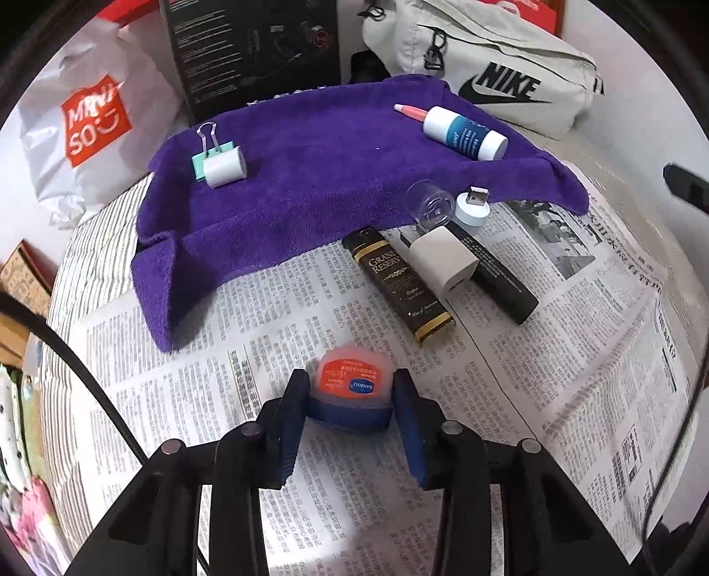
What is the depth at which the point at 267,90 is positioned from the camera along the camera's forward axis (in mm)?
258

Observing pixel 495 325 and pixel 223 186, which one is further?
pixel 223 186

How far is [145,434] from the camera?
0.109 meters

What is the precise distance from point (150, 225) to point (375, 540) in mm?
218

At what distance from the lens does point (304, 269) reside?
0.157 m

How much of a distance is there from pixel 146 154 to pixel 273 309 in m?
0.277

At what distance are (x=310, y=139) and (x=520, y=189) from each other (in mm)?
195

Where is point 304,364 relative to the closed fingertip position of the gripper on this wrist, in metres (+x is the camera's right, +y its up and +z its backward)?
(-0.022, 0.007, 0.000)

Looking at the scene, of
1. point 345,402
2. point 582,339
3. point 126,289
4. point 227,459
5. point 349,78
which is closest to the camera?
point 227,459

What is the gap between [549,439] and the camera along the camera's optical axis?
0.328 ft

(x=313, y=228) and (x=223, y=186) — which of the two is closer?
(x=313, y=228)

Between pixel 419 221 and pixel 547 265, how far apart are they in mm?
102

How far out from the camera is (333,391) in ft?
0.346

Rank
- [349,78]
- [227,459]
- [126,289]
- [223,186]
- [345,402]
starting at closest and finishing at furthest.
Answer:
1. [227,459]
2. [345,402]
3. [126,289]
4. [223,186]
5. [349,78]

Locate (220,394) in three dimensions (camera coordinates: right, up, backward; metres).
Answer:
(-0.066, -0.044, -0.123)

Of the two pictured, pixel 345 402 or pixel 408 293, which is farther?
pixel 408 293

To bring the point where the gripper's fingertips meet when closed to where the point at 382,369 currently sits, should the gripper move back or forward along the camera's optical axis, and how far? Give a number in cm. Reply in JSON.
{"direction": "back", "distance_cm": 1.9}

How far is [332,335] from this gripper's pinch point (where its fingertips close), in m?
0.024

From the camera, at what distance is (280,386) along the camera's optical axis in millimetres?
126

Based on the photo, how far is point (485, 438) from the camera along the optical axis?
10.6cm

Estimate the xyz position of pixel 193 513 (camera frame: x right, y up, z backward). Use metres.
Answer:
(-0.044, -0.058, -0.051)

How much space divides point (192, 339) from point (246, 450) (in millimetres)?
97

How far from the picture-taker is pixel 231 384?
0.126 metres

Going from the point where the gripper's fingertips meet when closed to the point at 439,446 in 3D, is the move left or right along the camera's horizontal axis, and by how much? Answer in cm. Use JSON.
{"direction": "right", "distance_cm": 2.7}

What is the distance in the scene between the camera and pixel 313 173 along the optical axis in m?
0.196

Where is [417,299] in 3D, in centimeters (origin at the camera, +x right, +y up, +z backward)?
(3.4, 0.4, -13.4)

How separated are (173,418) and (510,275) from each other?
0.676ft
